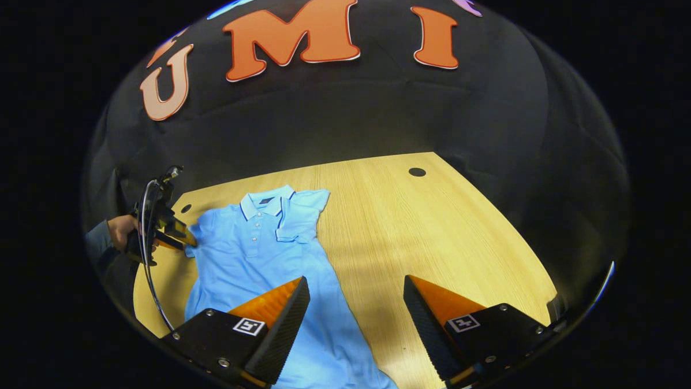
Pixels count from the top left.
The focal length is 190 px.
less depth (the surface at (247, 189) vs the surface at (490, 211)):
surface at (490, 211)
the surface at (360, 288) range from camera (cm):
24
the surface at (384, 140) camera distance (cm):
57
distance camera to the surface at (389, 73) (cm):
39
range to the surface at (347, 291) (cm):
24
